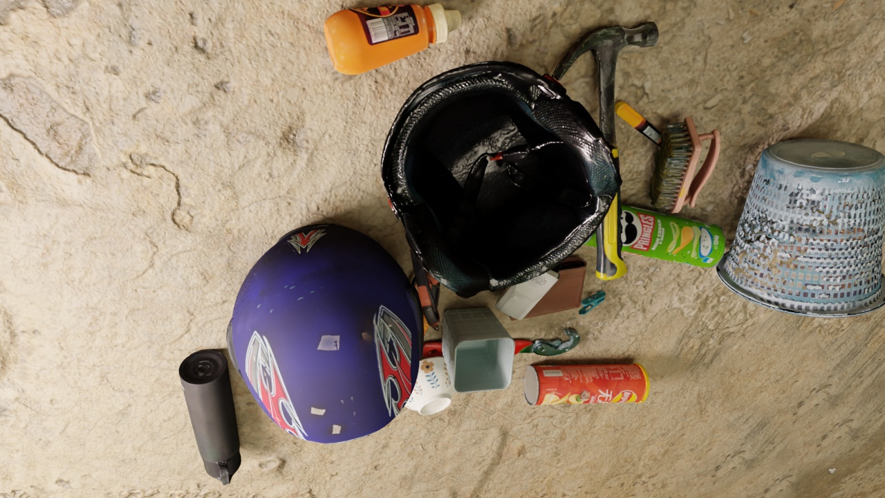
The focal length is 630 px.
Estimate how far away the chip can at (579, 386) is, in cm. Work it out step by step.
Opposite edges: (524, 384), (649, 383)
Physical span across the line of sight ~ 22.0 cm
Span in pixels = sqrt((649 - 524)**2 + (384 - 383)**2) = 125 px
Depth = focal length * physical span / span in pixels = 630 * 22.0 / 125 = 110.9 cm
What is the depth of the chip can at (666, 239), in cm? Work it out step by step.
Opposite edges: (621, 227), (724, 250)
Physical span across the line of sight ~ 15.4 cm
Span in pixels = sqrt((724 - 621)**2 + (250 - 227)**2) = 106 px
Depth = focal length * physical span / span in pixels = 630 * 15.4 / 106 = 91.5 cm
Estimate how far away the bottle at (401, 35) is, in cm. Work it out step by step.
Opposite edges: (328, 54), (460, 13)
Physical span across the line of sight ~ 14.9 cm
Span in pixels = sqrt((460 - 328)**2 + (54 - 13)**2) = 138 px
Depth = focal length * physical span / span in pixels = 630 * 14.9 / 138 = 68.0 cm
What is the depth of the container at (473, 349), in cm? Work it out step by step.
Opposite edges: (478, 307), (478, 391)
Physical span across the line of sight ~ 12.8 cm
Span in pixels = 391 - 307 = 84 px
Depth = focal length * physical span / span in pixels = 630 * 12.8 / 84 = 96.0 cm
